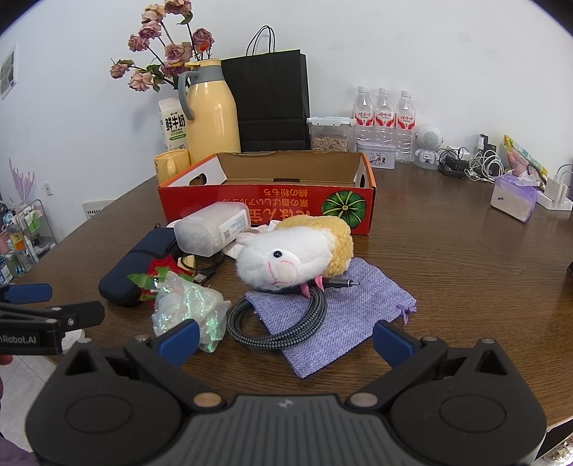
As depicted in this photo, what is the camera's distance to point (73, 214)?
119.3 centimetres

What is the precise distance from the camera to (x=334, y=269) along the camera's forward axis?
9.59 inches

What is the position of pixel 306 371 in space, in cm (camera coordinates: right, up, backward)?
(1.4, -8.2, -18.2)

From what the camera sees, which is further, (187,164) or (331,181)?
(187,164)

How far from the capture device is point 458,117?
61.5 centimetres

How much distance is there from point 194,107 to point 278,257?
0.539 meters

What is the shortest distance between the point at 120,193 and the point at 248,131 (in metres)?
0.757

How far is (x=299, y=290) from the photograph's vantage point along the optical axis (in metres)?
0.242

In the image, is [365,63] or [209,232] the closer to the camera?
[209,232]

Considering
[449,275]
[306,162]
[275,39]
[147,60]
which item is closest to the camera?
[449,275]

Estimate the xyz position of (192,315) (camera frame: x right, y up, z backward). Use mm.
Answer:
(-70, -42, -186)

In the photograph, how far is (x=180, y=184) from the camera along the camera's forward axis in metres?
0.430

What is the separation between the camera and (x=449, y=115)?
62.1 centimetres

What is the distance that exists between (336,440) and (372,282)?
0.778 feet

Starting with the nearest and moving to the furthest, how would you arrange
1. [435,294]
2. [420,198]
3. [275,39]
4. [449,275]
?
[435,294]
[449,275]
[420,198]
[275,39]

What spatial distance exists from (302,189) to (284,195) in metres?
0.025

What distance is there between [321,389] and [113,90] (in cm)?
123.5

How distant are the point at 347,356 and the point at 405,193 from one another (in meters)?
0.414

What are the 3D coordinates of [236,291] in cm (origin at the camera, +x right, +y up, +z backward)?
(-5.4, -3.4, -28.0)

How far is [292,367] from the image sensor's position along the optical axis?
0.624 feet

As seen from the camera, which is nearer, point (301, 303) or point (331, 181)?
point (301, 303)

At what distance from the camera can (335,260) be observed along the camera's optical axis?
0.240 metres

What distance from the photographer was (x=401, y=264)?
0.994 ft
